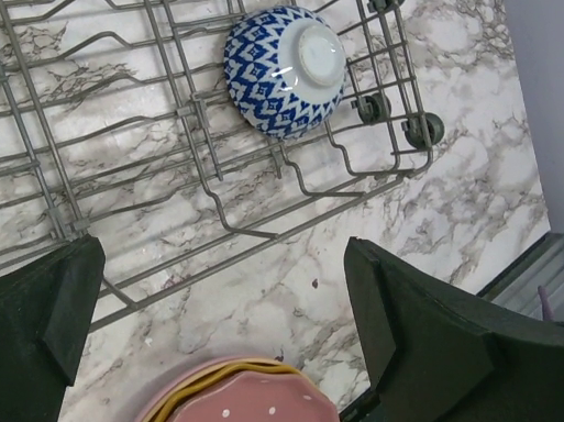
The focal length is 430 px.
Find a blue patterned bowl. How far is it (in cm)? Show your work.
Position in the image: (284, 56)
Endpoints: (250, 15), (321, 122)
Apparent size = √((321 − 250)² + (122 − 15)²) = 128 px
Physical size ≈ 10.6 cm
Distance = focal length × physical size ÷ apparent size = 430 × 10.6 ÷ 128 = 35.6 cm
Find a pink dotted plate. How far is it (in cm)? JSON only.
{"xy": [254, 411], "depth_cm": 33.3}
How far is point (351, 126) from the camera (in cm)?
42.7
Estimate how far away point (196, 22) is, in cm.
35.1
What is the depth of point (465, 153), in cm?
55.5
